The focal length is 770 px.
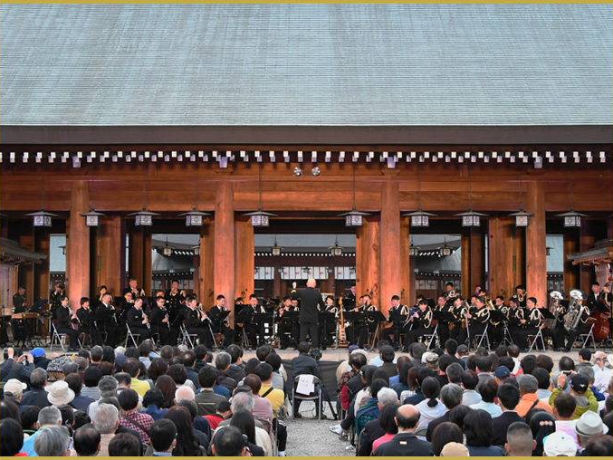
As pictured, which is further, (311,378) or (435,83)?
(435,83)

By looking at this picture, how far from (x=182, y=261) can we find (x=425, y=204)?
16.6 m

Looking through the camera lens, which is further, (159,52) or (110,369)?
(159,52)

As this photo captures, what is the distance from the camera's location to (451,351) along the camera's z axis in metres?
11.8

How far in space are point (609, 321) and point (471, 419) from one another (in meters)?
12.3

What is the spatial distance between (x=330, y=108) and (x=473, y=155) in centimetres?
376

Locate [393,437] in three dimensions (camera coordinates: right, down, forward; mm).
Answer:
(735, 1758, 6477)

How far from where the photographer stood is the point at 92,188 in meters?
18.9

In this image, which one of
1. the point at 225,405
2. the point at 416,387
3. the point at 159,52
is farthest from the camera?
the point at 159,52

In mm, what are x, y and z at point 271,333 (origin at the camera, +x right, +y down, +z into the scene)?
(-975, 2861, 21124)

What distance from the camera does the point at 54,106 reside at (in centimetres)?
1951

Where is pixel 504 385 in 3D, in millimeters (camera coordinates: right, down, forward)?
(1868, 1463, 7212)

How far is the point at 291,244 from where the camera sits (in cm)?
3117

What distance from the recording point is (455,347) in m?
11.8

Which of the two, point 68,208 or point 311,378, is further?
point 68,208

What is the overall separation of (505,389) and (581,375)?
109cm

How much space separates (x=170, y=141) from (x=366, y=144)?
4.54 m

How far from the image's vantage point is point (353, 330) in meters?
18.2

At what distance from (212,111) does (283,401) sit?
10.6 meters

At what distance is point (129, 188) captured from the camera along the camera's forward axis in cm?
1893

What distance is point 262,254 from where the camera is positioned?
1220 inches

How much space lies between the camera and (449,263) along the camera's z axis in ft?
111

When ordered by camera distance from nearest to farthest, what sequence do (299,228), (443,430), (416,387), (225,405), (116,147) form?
(443,430)
(225,405)
(416,387)
(116,147)
(299,228)
